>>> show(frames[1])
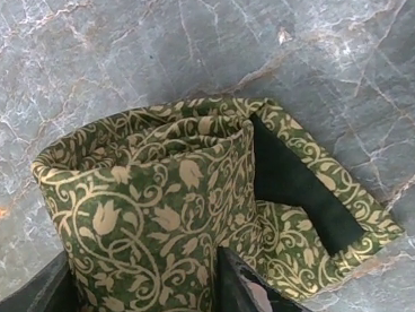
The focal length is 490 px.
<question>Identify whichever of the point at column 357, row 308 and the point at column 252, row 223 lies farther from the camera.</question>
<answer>point at column 357, row 308</answer>
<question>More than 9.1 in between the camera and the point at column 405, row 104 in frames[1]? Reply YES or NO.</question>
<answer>NO</answer>
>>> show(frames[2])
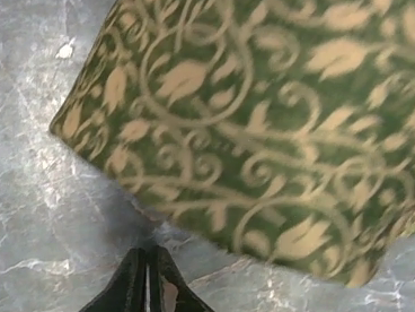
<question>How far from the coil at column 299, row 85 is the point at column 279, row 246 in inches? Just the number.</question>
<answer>1.0</answer>
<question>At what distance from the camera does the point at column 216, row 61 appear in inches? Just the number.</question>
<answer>3.1</answer>
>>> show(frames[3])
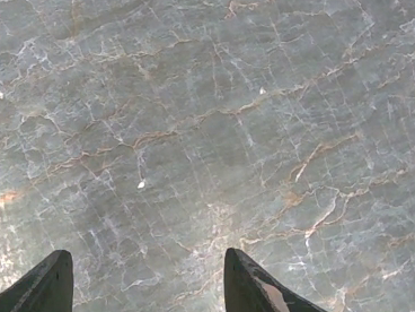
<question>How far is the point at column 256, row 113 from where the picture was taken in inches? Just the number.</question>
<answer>13.7</answer>
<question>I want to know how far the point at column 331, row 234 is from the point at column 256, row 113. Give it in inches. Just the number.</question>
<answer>4.0</answer>
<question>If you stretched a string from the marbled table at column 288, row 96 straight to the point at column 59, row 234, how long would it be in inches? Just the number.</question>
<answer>7.2</answer>
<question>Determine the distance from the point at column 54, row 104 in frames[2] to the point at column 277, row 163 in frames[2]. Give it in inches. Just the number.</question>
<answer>3.3</answer>
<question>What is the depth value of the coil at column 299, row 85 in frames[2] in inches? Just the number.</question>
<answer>2.9</answer>
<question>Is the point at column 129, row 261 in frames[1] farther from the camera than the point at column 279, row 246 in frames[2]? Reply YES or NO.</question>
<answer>YES</answer>
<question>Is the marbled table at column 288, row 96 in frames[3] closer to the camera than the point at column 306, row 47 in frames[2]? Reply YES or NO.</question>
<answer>NO</answer>
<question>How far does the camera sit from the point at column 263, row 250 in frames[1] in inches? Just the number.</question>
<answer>6.6</answer>
